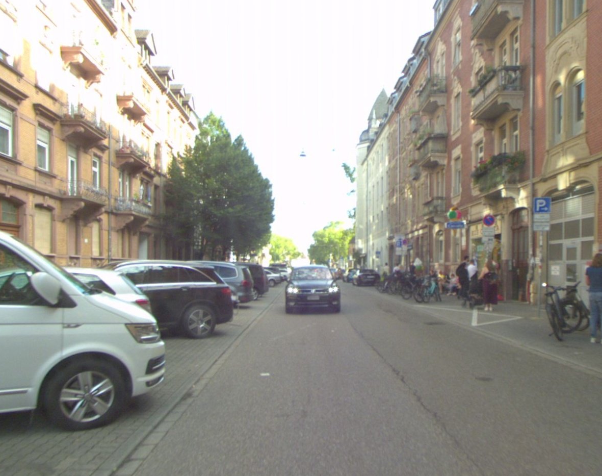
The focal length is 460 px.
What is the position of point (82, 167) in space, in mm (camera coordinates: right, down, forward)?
(-11516, -3649, 25126)

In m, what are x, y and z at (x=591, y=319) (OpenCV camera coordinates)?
(5.37, 1.51, 8.37)

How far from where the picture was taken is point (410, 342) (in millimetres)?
9810

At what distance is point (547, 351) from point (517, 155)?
1109 cm

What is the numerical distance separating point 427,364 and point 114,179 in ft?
84.4

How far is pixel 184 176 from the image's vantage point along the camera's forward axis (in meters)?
36.2

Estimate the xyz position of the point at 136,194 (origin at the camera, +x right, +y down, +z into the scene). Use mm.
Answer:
(-10348, -2623, 29749)

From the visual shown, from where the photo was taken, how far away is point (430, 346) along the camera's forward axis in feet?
30.4

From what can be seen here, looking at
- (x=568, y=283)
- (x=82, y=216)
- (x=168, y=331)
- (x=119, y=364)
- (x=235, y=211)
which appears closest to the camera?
(x=119, y=364)

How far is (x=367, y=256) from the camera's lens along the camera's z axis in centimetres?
6638

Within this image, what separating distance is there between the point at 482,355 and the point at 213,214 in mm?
27528

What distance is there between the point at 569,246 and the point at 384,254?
1381 inches

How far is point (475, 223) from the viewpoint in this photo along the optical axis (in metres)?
22.1

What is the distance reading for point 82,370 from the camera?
4.20 m

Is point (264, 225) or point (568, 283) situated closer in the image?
point (568, 283)

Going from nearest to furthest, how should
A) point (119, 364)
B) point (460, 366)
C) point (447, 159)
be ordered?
point (119, 364)
point (460, 366)
point (447, 159)

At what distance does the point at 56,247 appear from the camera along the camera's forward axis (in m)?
22.2

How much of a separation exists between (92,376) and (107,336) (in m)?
0.41

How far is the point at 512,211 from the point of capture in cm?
1844

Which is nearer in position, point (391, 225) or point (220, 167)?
point (220, 167)

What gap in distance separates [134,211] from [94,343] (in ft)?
86.1

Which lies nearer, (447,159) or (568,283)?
(568,283)

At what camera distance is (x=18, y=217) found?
65.0ft
